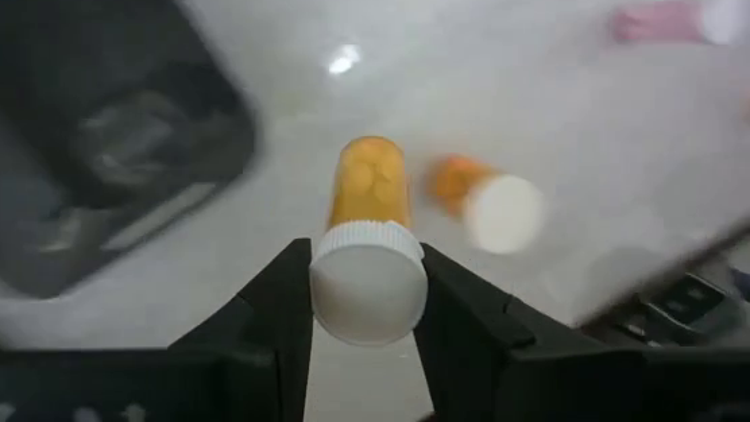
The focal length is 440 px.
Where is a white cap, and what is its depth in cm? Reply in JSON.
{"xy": [367, 274], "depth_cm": 8.9}
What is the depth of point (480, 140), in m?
0.311
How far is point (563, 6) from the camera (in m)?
0.289
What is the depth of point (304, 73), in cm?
27.7
